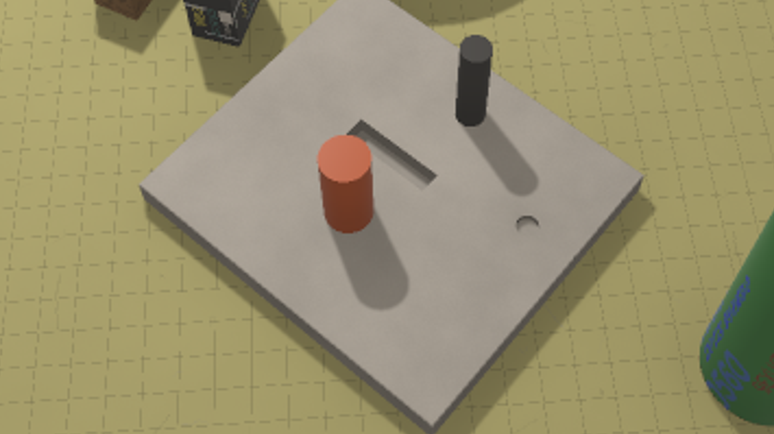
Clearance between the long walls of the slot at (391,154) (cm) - 1.0 centimetres
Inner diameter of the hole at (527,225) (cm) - 1.0 centimetres
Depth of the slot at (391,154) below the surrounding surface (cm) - 1.0 centimetres
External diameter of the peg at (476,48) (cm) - 1.4 centimetres
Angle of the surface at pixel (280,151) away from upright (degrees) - 90 deg
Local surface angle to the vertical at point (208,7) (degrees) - 0 deg
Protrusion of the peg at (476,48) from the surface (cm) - 5.3 centimetres
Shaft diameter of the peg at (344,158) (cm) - 2.2 centimetres
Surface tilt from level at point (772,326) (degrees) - 90 deg
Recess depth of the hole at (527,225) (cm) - 0.4 centimetres
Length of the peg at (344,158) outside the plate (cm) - 4.7 centimetres
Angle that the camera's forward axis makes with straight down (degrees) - 26 deg
